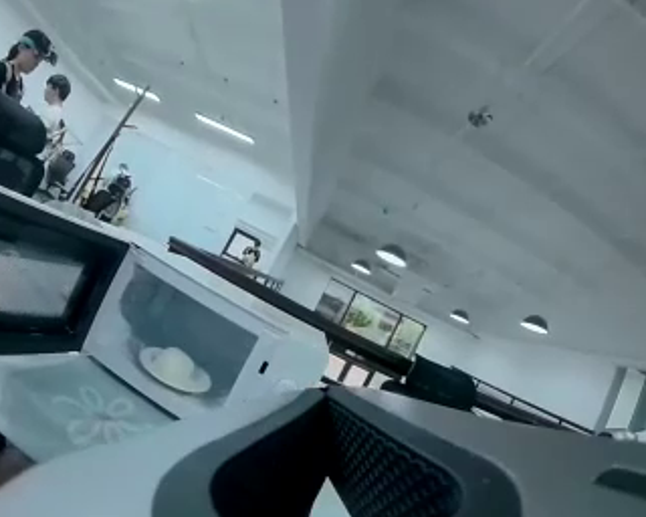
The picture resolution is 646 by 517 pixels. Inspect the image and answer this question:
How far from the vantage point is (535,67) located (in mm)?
2017

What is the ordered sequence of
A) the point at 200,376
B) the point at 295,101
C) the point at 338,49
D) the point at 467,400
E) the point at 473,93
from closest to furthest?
the point at 200,376 < the point at 467,400 < the point at 338,49 < the point at 295,101 < the point at 473,93

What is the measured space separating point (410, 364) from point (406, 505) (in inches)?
47.64

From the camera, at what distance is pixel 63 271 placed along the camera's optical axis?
15.70 inches

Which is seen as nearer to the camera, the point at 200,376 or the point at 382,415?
the point at 382,415

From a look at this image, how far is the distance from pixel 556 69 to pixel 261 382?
10.123 feet

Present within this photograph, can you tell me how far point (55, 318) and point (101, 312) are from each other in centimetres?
9.3

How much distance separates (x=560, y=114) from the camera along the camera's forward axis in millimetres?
2284

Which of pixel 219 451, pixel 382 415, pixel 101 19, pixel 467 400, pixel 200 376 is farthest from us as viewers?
pixel 101 19

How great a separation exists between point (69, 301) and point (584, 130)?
3722 mm

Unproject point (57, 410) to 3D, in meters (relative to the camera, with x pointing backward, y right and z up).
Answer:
(-0.322, -0.371, -0.221)

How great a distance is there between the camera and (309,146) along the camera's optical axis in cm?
247.4

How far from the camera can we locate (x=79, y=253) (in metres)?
0.410

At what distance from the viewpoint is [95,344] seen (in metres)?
0.497

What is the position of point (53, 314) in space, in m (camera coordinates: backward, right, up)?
(-0.407, -0.452, -0.100)

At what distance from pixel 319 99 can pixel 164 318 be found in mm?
1785

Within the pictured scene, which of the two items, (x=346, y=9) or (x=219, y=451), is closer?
(x=219, y=451)

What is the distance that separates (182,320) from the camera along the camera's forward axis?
0.544 m

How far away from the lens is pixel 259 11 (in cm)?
266.5

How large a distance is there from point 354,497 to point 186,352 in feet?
1.838

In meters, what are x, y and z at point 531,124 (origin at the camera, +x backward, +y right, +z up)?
(-2.569, 2.132, 1.339)

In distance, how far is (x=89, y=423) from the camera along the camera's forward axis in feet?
1.134

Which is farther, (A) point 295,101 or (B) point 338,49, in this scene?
(A) point 295,101
